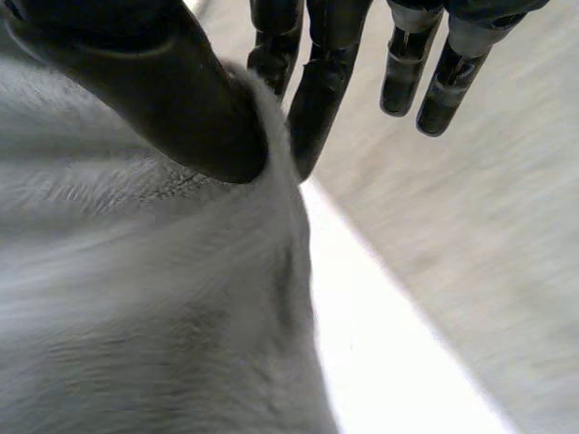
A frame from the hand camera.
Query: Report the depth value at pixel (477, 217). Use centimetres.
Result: From the viewpoint of this photo, pixel (477, 217) is 54.7 centimetres away.
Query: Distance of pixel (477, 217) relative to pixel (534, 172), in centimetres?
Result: In the real scene, pixel (534, 172) and pixel (477, 217) are separated by 9.4 centimetres, point to point.
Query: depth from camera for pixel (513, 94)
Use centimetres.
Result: Pixel (513, 94) appears at a camera distance of 51.6 centimetres.
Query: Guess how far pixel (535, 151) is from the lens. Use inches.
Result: From where the picture was taken, pixel (535, 151) is about 19.8 inches away.
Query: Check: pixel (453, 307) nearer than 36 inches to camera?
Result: Yes.
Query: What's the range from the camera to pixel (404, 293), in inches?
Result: Measured from the camera, pixel (404, 293) is 24.2 inches away.
